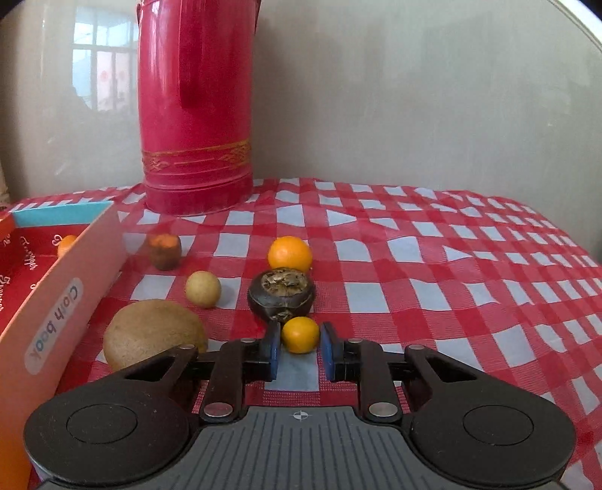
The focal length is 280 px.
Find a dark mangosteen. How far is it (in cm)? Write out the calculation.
Location: (281, 294)
Opposite edges: (247, 295), (315, 295)
Size in pixels = 315 - 247 = 68 px
Physical size ≈ 4.3 cm
Depth = focal length × physical size / size in pixels = 280 × 4.3 / 68 = 17.7 cm
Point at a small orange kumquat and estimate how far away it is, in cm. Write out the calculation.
Location: (300, 334)
Opposite edges: (300, 316), (300, 354)
Size in pixels = 354 - 316 = 38 px
Physical size ≈ 2.2 cm
Depth = focal length × physical size / size in pixels = 280 × 2.2 / 38 = 16.2 cm
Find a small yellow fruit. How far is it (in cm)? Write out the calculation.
Location: (202, 289)
Opposite edges: (203, 270), (203, 308)
Size in pixels = 308 - 270 = 38 px
Physical size ≈ 2.6 cm
Depth = focal length × physical size / size in pixels = 280 × 2.6 / 38 = 19.2 cm
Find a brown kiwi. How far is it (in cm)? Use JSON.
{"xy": [154, 334], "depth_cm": 12.0}
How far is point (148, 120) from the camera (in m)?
0.26
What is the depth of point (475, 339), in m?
0.17
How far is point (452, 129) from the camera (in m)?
0.40
